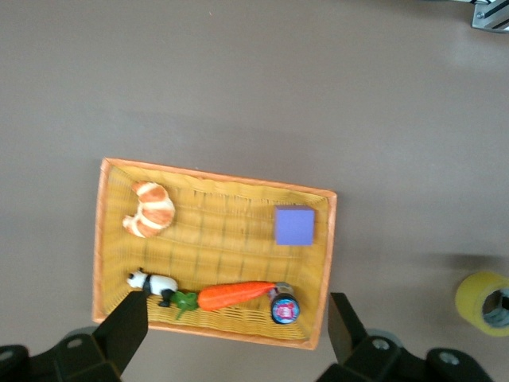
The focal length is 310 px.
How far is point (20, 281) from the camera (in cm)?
57.9
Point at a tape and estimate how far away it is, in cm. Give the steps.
Location: (483, 292)
Endpoints: (481, 271), (481, 330)
Apparent size = 330 - 271 = 59 px
Actual size ≈ 10.8 cm
Distance = focal length × actual size / apparent size = 310 × 10.8 / 59 = 56.7 cm
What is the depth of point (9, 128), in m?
0.554
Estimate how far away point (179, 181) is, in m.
0.545
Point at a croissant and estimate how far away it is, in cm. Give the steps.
Location: (154, 215)
Endpoints: (143, 237), (157, 184)
Apparent size = √((157 - 143)² + (237 - 184)²) = 55 px
Actual size ≈ 9.7 cm
Distance = focal length × actual size / apparent size = 310 × 9.7 / 55 = 54.7 cm
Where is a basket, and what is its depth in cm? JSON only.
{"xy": [218, 240], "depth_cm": 58.0}
